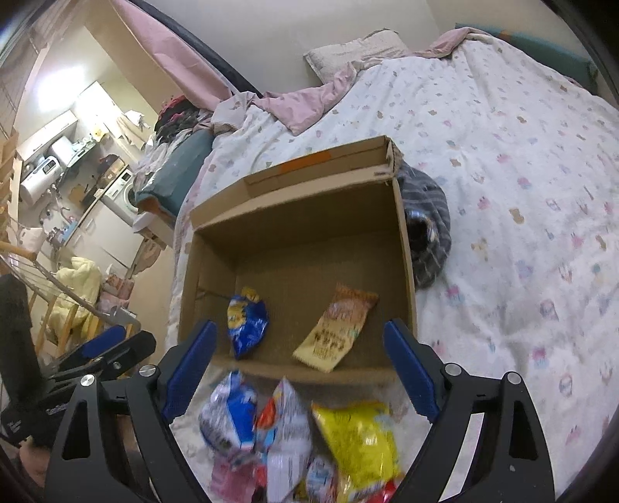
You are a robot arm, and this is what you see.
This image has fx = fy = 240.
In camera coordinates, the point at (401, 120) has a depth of 0.461m.
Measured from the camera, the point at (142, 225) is 0.859m away.
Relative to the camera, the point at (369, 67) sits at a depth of 0.678m.
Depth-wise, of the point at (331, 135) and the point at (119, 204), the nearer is the point at (331, 135).
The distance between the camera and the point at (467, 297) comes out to 0.224m.
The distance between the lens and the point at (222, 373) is 0.311m.
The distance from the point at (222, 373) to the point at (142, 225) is 0.844m.
